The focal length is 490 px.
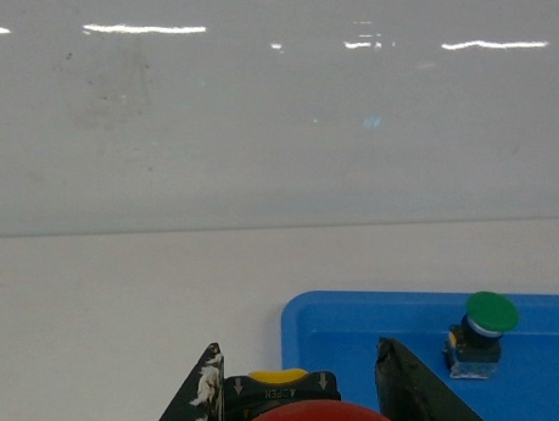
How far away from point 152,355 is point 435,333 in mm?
253

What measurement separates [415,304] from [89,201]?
14.50 inches

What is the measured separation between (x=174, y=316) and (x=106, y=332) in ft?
0.206

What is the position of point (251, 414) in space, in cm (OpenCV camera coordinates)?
(-0.5, 3.5, 8.2)

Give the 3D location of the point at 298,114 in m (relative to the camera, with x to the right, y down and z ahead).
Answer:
(0.020, -0.103, 0.541)

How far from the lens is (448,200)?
0.602 metres

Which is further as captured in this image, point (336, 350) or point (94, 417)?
point (336, 350)

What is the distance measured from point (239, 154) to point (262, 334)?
0.209 meters

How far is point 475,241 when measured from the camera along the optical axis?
562mm

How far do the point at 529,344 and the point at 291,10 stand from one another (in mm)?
385

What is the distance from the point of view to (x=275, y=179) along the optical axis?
1.859 feet

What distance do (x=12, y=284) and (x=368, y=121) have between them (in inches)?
16.14

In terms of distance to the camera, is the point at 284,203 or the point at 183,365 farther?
the point at 284,203

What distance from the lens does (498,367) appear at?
0.417 metres

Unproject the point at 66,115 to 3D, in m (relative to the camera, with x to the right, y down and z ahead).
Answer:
(-0.223, -0.099, 0.513)

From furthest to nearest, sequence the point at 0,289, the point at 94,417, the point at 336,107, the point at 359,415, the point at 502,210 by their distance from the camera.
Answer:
the point at 502,210 → the point at 336,107 → the point at 0,289 → the point at 94,417 → the point at 359,415

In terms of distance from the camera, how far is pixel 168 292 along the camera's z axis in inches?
18.82

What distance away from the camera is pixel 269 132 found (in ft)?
1.787

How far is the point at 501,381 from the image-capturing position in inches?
16.02

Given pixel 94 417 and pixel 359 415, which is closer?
pixel 359 415

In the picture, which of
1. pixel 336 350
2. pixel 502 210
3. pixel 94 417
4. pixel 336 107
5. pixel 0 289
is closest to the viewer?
pixel 94 417

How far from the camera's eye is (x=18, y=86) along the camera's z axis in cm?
49.6

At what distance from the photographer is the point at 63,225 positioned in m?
0.559
